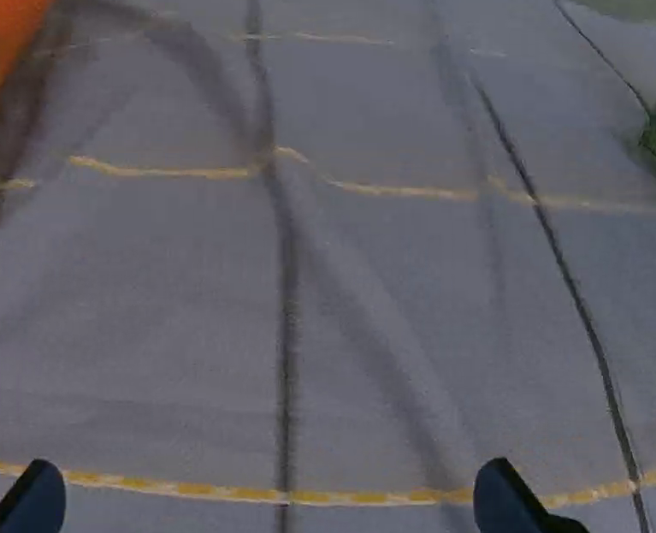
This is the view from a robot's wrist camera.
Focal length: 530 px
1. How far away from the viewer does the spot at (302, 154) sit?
roughly 26.5 cm
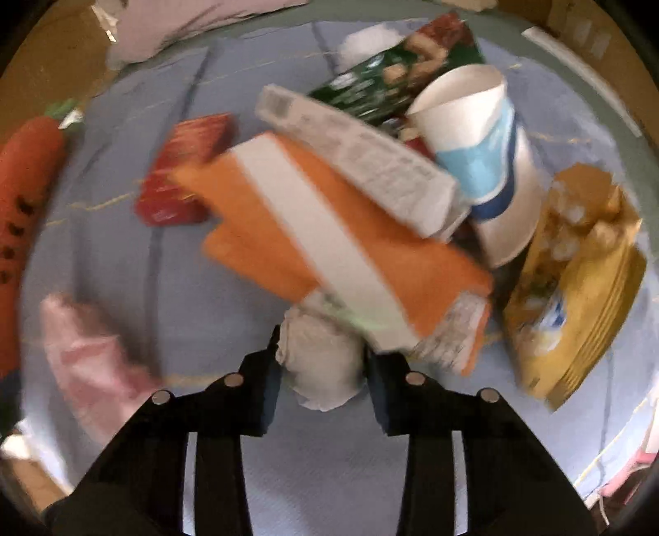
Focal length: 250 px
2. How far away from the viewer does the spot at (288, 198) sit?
roughly 9.4 cm
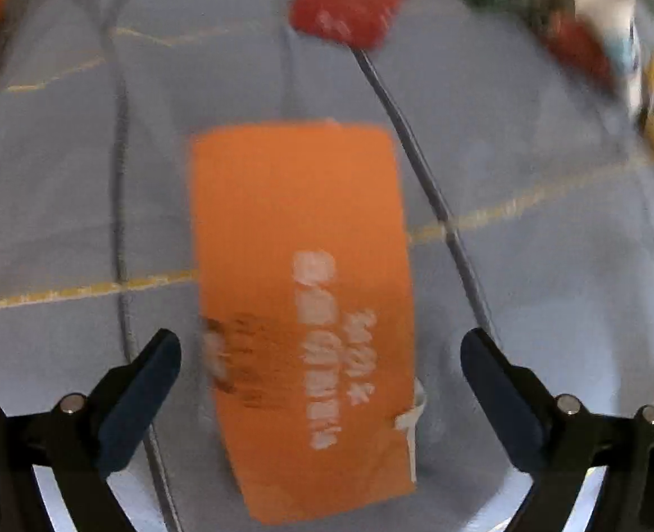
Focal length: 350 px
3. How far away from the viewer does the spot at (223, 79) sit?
roughly 16.2 cm
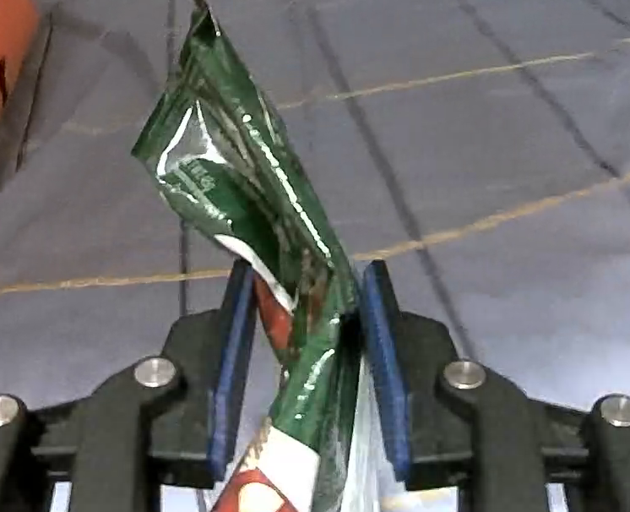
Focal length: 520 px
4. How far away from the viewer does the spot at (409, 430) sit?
roughly 7.4 cm
